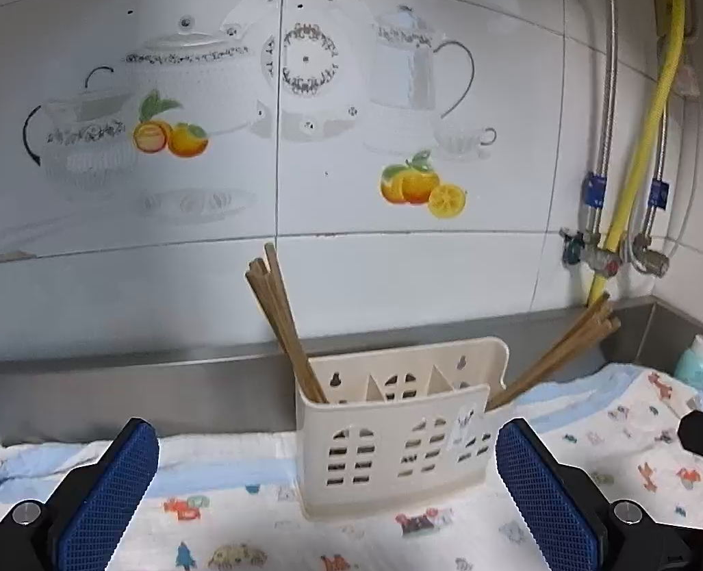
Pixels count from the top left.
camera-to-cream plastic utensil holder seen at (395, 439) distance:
31.5 cm
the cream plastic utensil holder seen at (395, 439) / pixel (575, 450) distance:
27.5 cm
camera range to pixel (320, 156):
36.9 cm
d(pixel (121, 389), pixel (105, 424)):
5.0 cm
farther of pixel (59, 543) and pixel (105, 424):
Pixel (105, 424)
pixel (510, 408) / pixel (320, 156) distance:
28.7 cm
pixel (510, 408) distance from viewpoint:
35.6 cm
